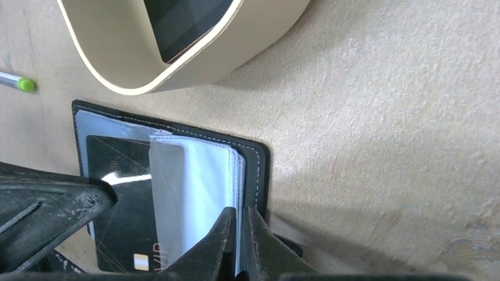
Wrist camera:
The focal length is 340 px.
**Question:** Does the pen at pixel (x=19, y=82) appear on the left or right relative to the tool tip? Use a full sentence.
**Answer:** To center on the pen at pixel (x=19, y=82), the arm must translate left.

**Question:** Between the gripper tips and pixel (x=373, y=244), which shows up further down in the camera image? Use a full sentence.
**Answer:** Pixel (x=373, y=244) is further down in the camera image.

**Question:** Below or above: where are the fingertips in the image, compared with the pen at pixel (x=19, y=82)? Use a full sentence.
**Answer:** The fingertips appear below the pen at pixel (x=19, y=82) in the image.

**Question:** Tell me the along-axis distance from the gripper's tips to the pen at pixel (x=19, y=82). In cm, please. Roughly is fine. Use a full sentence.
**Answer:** The approach-axis offset between the TCP and the pen at pixel (x=19, y=82) is 14cm.

